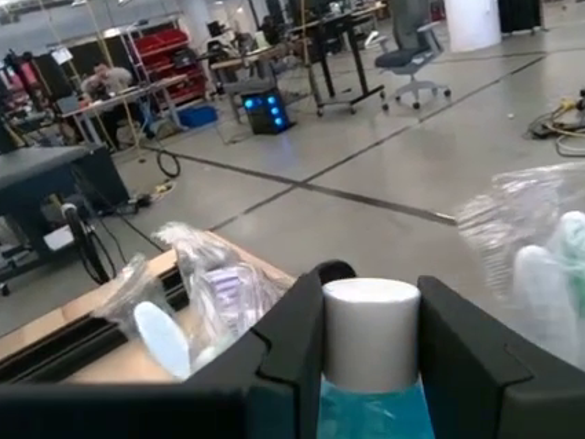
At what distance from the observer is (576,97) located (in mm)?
3251

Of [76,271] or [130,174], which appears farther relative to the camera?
[130,174]

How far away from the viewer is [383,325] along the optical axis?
3.46 inches

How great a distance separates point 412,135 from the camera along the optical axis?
140.58 inches

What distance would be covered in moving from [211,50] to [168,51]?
565 mm

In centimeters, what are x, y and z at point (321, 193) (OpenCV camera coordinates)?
(20.2, -17.8, 302.9)

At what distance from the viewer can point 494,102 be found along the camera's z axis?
370.3 cm

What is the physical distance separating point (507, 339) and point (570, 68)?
4.85 m

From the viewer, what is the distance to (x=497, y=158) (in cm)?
270.1

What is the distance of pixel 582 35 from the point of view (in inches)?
186.19

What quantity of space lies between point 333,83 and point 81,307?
5.16 metres

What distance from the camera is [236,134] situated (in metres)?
5.30

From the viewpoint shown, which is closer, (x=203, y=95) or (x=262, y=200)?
(x=262, y=200)

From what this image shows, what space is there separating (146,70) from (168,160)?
1633mm

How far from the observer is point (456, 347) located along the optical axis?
7.3cm

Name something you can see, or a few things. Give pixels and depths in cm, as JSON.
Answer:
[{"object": "white-capped teal tube", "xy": [370, 329], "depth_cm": 8.8}]

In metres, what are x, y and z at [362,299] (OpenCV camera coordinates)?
(0.014, 0.016, 0.089)

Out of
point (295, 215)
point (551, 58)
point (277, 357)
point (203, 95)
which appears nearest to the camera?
point (277, 357)
